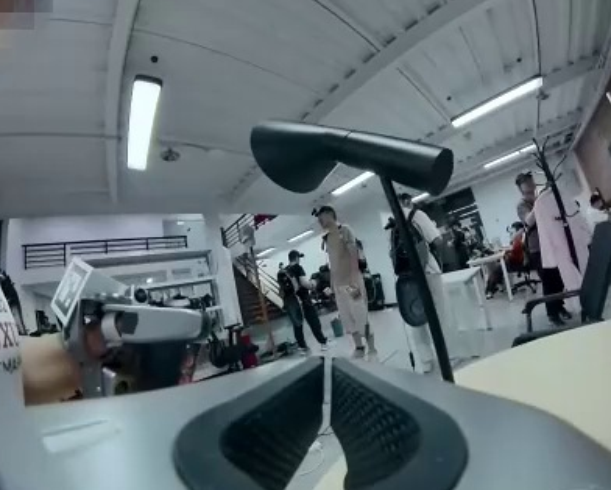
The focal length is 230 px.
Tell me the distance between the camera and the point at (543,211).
134 centimetres
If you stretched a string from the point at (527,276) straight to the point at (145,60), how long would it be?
564 centimetres
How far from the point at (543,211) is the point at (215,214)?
450 centimetres
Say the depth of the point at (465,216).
466 centimetres
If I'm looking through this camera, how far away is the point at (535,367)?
36 centimetres
